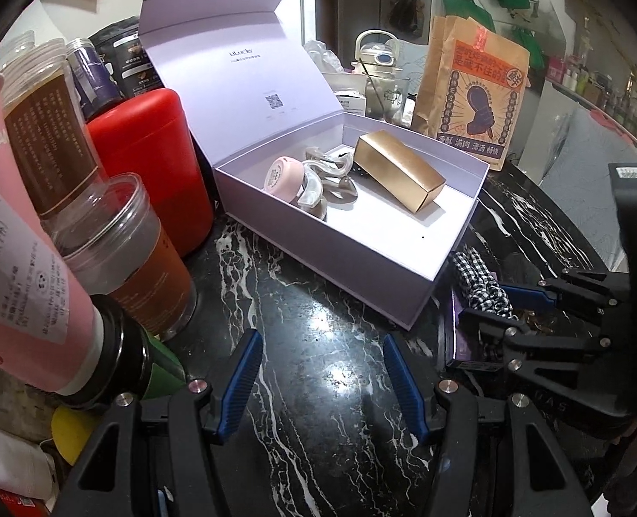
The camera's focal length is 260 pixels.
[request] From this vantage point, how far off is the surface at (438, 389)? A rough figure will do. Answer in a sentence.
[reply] From the viewpoint of this photo, the surface at (438, 389) is 71 millimeters away.
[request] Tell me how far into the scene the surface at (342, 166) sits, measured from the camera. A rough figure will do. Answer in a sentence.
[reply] Relative to the camera, the surface at (342, 166) sits at a depth of 270 millimeters.
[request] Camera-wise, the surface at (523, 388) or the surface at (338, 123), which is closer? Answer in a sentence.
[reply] Of the surface at (338, 123) and the surface at (523, 388), the one nearer the lens is the surface at (523, 388).
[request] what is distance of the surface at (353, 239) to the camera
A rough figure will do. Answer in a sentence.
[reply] Measured from the camera, the surface at (353, 239) is 166 millimeters away.
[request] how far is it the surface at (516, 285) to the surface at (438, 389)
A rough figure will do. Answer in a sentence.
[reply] The direct distance between the surface at (516, 285) and the surface at (438, 389) works out to 136 millimeters.
